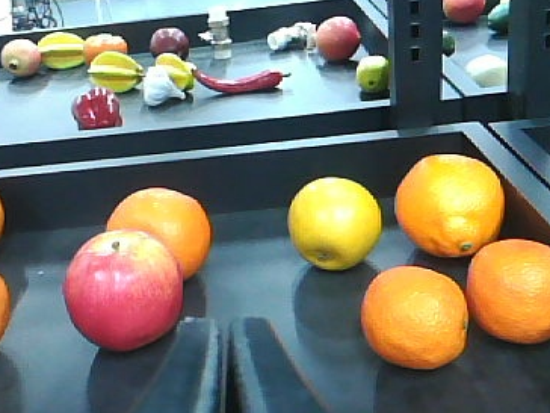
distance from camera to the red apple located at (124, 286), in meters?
Roughly 0.572 m from the viewpoint.
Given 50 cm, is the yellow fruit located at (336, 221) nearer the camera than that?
No.
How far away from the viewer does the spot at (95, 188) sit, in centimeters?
Its depth is about 82.2 cm.
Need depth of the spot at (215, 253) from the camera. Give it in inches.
About 30.0 in from the camera.
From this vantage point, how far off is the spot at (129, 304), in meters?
Roughly 0.571 m.
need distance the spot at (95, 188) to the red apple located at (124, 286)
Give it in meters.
Straight line: 0.276 m.
